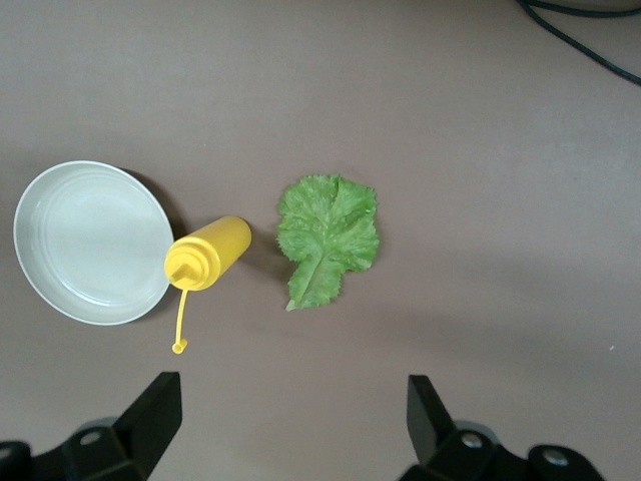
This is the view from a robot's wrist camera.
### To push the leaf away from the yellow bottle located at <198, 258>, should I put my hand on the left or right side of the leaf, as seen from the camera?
left

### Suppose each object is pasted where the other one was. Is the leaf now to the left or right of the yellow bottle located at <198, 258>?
left

